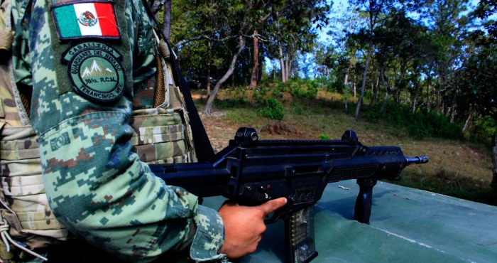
The round unit patch located at column 96, row 71 appears at a camera distance of 53.2 cm.
The estimated distance from the round unit patch located at column 96, row 71 to the spot at column 291, row 212 is 35.7 cm.
The distance from the camera to the spot at column 70, row 150 is 52.6 cm.
Straight-line distance, the spot at column 54, row 146 to the spot at column 70, row 150: 2.1 cm.
Of the spot at column 291, row 212 and the spot at column 15, row 140, nearest the camera position is the spot at column 15, row 140.
Relative to the camera, the spot at column 54, row 146 sits at a depth of 52.7 cm.
